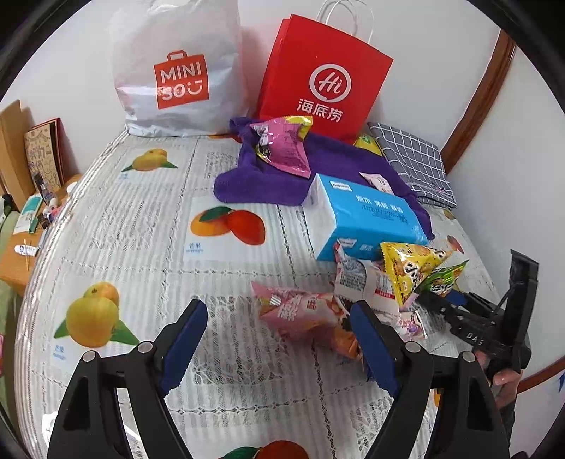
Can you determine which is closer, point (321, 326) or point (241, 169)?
point (321, 326)

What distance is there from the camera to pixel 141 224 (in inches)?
7.87

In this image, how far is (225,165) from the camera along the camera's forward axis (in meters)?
0.30

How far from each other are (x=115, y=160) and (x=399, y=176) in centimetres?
56.0

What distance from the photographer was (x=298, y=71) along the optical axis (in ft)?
0.98

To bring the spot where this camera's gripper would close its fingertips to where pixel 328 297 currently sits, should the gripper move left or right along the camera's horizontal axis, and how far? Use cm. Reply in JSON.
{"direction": "right", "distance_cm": 3.5}

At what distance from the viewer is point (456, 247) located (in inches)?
14.87

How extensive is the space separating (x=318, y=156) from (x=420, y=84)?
433 millimetres

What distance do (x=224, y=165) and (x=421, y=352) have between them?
0.32 meters

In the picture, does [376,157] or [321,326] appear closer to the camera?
[321,326]

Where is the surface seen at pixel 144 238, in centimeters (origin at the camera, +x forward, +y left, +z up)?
(19.1, 13.6, 0.7)

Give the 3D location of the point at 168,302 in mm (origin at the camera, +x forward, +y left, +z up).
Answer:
(161, 91, -48)

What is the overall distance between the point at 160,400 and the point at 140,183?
27.1cm

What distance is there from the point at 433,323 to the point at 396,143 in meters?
0.48

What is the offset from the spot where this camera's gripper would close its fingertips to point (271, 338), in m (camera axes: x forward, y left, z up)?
(0.037, 0.005, -0.042)

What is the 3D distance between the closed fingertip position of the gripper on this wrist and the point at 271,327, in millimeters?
56

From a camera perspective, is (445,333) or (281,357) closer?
(281,357)

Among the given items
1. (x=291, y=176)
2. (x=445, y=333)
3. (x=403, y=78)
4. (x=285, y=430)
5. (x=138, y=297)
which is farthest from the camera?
(x=403, y=78)

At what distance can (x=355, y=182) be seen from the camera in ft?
1.26

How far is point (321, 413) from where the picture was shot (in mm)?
133

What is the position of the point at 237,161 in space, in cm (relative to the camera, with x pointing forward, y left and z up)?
(31.8, 6.4, 13.1)

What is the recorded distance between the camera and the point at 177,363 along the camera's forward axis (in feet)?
0.23

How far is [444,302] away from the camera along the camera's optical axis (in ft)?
0.62

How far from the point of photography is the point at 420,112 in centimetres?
47.0

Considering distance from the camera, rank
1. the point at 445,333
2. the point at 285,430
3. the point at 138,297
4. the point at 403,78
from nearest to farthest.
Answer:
the point at 285,430 < the point at 138,297 < the point at 445,333 < the point at 403,78

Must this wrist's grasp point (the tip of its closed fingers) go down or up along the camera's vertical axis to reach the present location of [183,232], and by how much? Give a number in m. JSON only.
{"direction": "up", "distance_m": 0.047}

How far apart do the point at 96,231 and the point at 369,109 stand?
0.52 m
